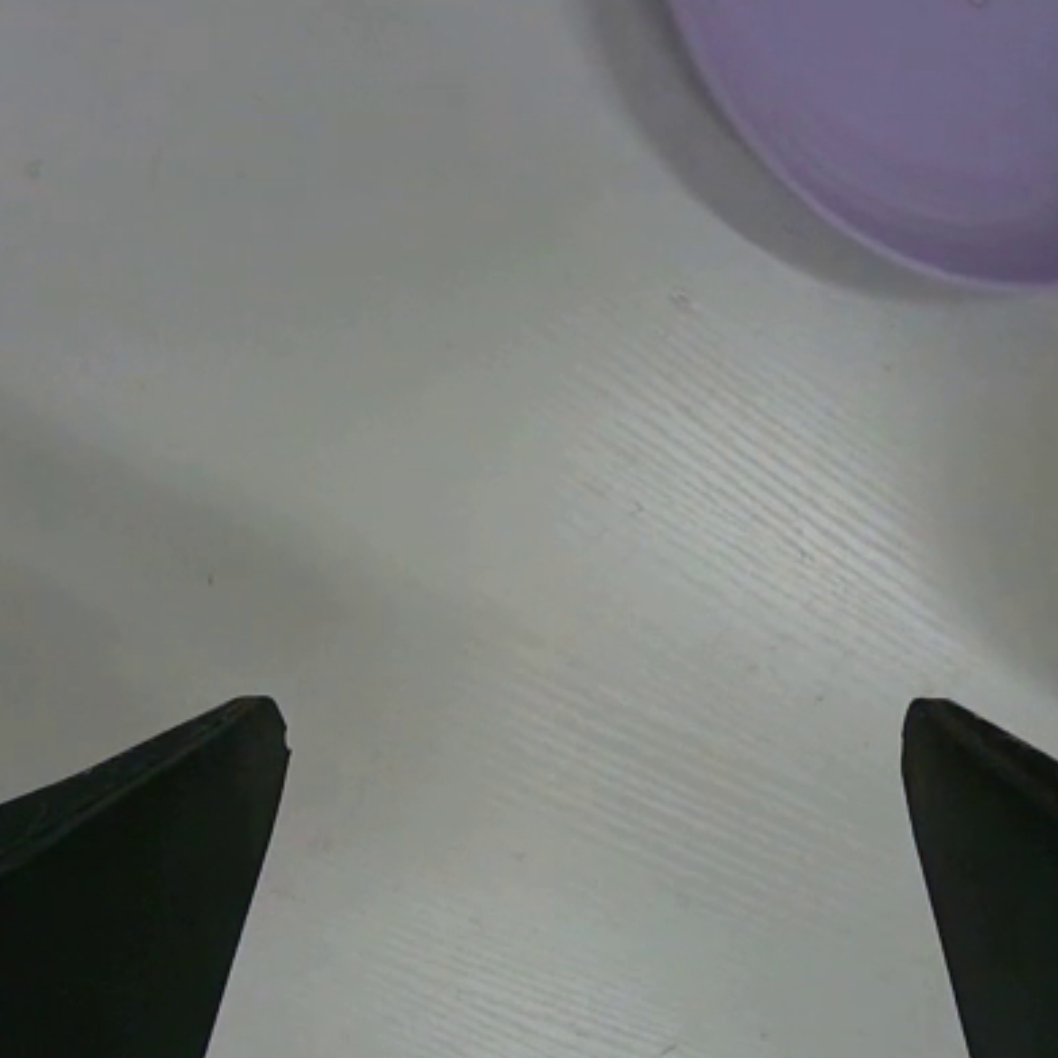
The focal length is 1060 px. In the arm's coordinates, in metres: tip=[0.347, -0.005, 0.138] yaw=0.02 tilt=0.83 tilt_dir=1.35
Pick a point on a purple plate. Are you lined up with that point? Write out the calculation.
Purple plate: at (1007, 90)
Where the gripper would land if it went straight down: (499, 625)
Offset right in the image ≈ 0.140 m
Offset up in the image ≈ 0.142 m
Image right, in the arm's axes = (cos(yaw), sin(yaw)) = (cos(0.02), sin(0.02)) = (1.000, 0.020)
Image up, in the arm's axes = (-sin(yaw), cos(yaw)) = (-0.020, 1.000)
Move = offset right × image right + offset up × image up = 0.140 × (1.000, 0.020) + 0.142 × (-0.020, 1.000) = (0.137, 0.145) m
Target = tip + move = (0.347, -0.005) + (0.137, 0.145) = (0.484, 0.140) m
Distance to move = √(0.137² + 0.145²) = 0.199 m
Lined up (within 0.02 m)? 0.199 ≥ 0.02, so no
